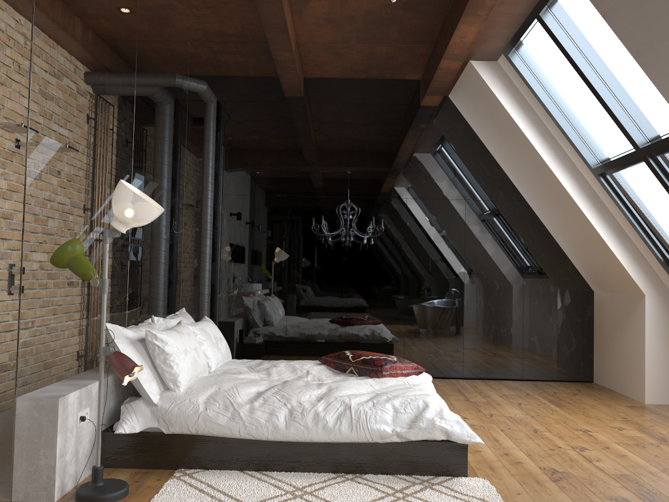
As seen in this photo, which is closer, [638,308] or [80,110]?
[80,110]

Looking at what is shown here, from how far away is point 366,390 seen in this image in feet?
12.3

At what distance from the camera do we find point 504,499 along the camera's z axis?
9.70 ft

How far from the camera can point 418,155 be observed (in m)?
6.56

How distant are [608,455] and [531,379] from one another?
2.73 metres

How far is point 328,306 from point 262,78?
271 cm

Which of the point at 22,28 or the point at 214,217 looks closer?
the point at 22,28

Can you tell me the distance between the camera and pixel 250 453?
10.7ft

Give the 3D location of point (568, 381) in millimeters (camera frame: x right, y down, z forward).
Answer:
(2594, 1447, 6434)

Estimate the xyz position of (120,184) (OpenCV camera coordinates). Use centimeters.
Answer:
(-106, -33, 287)

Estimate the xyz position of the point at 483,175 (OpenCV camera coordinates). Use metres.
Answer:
(1.69, -0.85, 6.54)

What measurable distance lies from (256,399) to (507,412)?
2462mm

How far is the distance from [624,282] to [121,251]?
15.0 ft

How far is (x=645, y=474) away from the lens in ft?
11.1

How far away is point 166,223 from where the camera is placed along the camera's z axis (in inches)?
202

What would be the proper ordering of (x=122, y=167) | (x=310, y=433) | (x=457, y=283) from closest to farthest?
(x=310, y=433)
(x=122, y=167)
(x=457, y=283)

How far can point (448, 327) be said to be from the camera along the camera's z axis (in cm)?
648

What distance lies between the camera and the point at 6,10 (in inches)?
175

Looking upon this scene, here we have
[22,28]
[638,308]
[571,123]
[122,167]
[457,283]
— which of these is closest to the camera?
[122,167]

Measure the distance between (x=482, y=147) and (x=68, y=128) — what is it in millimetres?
4596

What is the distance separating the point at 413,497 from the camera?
9.58 feet

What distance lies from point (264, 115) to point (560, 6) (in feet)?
11.2
